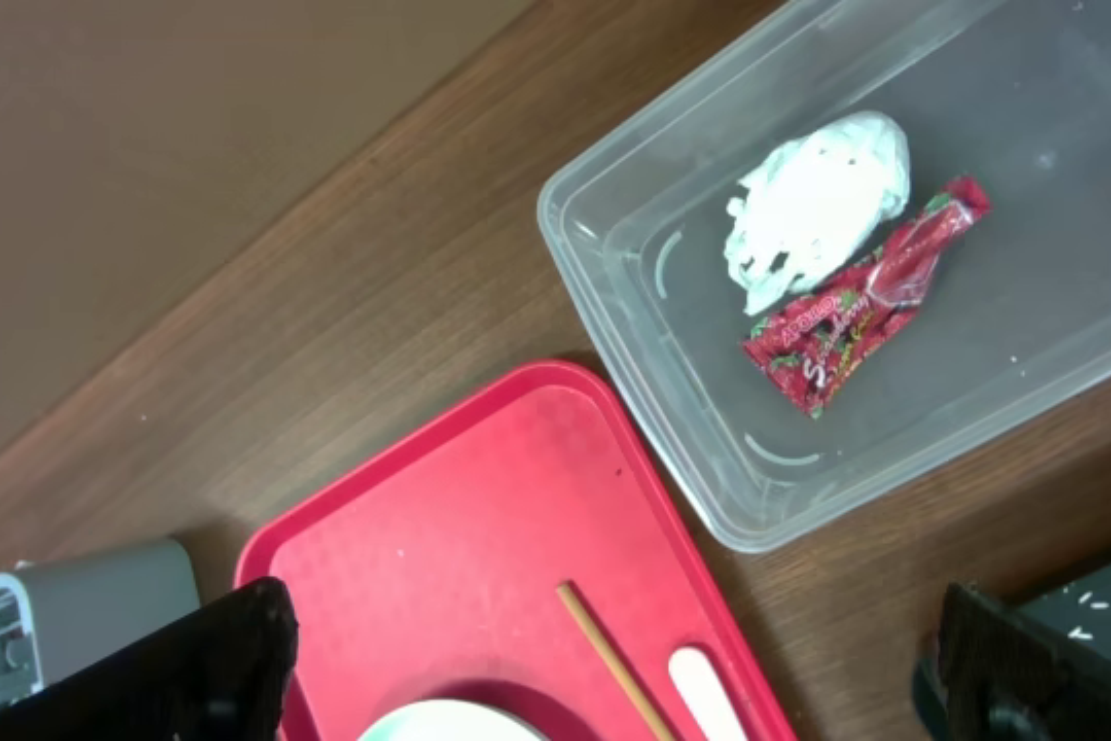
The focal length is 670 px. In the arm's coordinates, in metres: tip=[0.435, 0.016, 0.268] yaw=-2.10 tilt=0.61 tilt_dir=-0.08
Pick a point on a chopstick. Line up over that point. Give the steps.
Chopstick: at (566, 593)
Spot straight below the gripper: (763, 490)
Offset right in the picture ≈ -0.112 m
Offset up in the picture ≈ -0.062 m
Picture right, in the arm's axes = (cos(yaw), sin(yaw)) = (cos(-2.10), sin(-2.10)) = (-0.505, -0.863)
Picture up, in the arm's axes = (-sin(yaw), cos(yaw)) = (0.863, -0.505)
Move = offset right × picture right + offset up × picture up = -0.112 × (-0.505, -0.863) + (-0.062) × (0.863, -0.505) = (0.003, 0.128) m
Goal = tip + move = (0.435, 0.016) + (0.003, 0.128) = (0.438, 0.144) m
Length of the move = √(0.003² + 0.128²) = 0.128 m
Lined up to begin with (within 0.02 m)? 0.128 ≥ 0.02, so no
